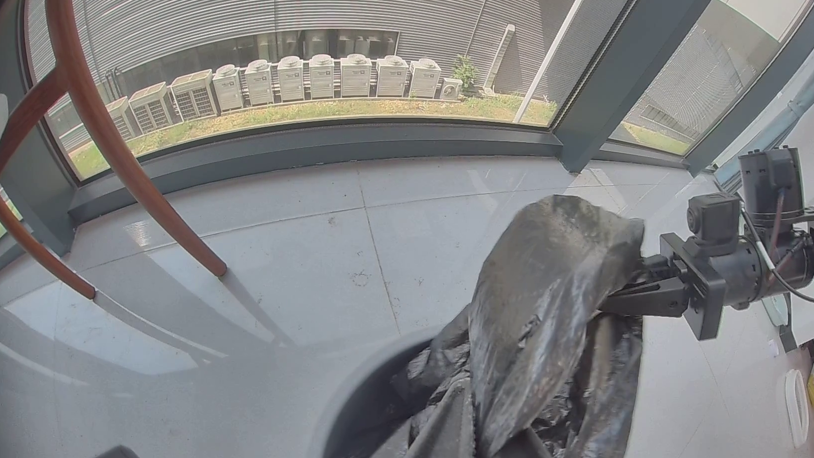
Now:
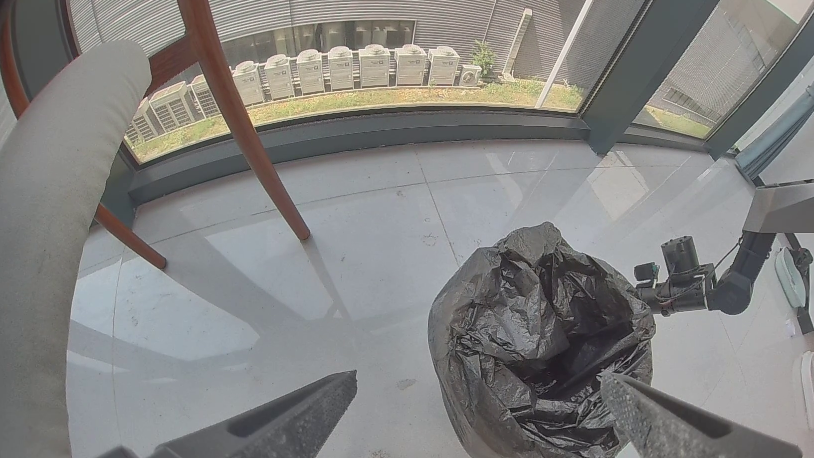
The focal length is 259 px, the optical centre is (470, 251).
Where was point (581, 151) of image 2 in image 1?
[552, 169]
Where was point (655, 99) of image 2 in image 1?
[632, 115]
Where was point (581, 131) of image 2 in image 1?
[553, 148]
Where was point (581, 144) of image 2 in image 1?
[553, 161]
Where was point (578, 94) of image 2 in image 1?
[555, 109]
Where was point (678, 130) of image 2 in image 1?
[655, 147]
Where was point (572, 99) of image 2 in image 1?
[550, 114]
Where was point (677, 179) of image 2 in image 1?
[656, 199]
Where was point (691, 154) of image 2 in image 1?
[669, 171]
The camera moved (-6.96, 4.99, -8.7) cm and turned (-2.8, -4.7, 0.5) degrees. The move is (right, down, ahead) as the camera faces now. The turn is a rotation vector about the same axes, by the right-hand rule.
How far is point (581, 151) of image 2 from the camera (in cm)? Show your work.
Match in image 1: (552, 169)
Lens distortion: too large to triangulate
Depth by eye: about 84.4 cm
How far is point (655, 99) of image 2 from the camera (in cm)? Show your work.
Match in image 1: (632, 115)
Lens distortion: too large to triangulate
Depth by eye: about 90.9 cm
